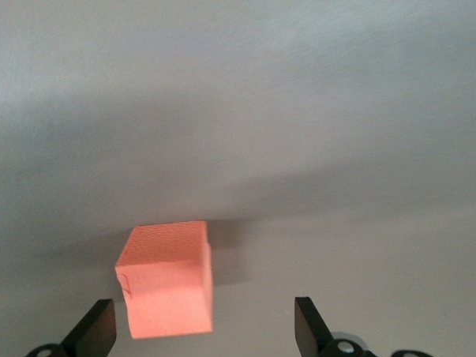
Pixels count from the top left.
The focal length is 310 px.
Within 4 cm, is the end effector aimed at the orange block? Reply YES or NO.

YES

Along the gripper's pointing direction, would the orange block lie beyond a 5 cm advance? Reply YES or NO.

NO

